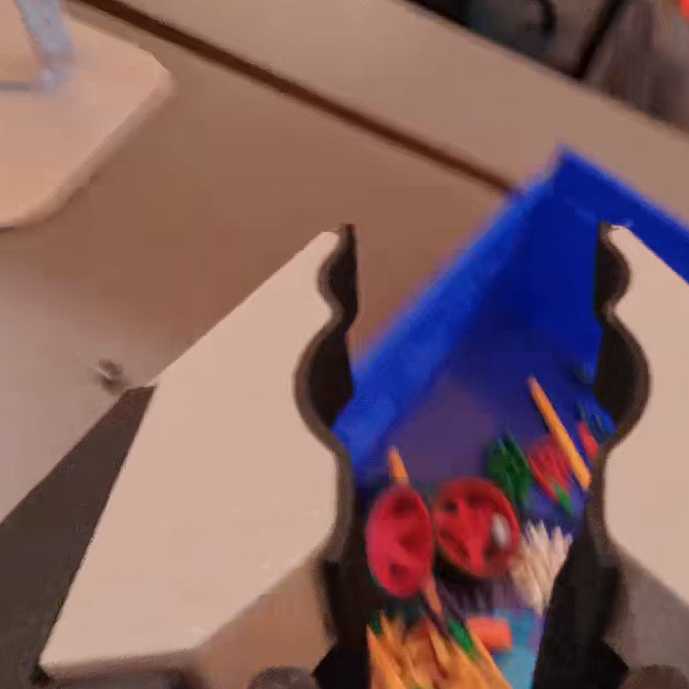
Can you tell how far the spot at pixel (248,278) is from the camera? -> 38 cm
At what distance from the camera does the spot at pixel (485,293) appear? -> 35 cm
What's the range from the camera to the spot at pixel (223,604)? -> 7 cm
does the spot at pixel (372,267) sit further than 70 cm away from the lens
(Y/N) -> N
